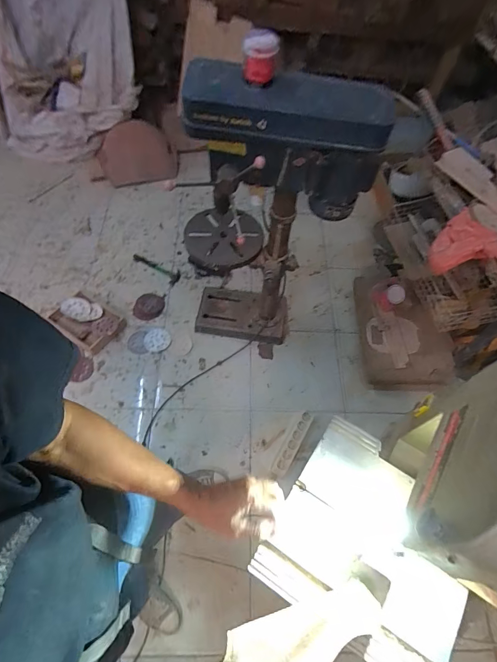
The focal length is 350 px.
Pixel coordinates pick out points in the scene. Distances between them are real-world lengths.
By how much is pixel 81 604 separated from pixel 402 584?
0.452m

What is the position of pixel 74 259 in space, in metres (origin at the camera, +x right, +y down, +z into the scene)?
(-0.830, -0.334, 1.709)

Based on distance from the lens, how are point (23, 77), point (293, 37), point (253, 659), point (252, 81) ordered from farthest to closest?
point (293, 37)
point (23, 77)
point (252, 81)
point (253, 659)

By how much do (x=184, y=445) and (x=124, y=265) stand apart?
37.98 inches

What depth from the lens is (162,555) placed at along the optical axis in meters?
1.125

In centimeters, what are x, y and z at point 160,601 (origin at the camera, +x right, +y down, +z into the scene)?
(-27.4, 84.4, 101.0)

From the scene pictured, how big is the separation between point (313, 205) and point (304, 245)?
31.93 inches

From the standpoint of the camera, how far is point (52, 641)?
279mm

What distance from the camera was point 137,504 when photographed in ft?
1.898

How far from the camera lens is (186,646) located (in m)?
0.981

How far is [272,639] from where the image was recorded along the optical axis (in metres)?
0.445

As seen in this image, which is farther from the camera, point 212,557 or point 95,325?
point 95,325

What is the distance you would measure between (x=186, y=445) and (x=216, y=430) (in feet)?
0.421

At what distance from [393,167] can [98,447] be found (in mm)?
2066

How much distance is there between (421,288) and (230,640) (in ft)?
3.876

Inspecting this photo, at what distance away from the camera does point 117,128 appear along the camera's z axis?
2.018m

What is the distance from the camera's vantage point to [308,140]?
869 mm

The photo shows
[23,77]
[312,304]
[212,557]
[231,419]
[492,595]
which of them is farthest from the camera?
[23,77]

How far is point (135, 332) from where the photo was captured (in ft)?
5.104

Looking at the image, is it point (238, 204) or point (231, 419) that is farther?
point (231, 419)

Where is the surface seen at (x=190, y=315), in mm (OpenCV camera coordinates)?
(-266, -64, 1608)

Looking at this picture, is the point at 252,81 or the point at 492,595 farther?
the point at 252,81

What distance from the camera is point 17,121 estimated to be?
1997 mm
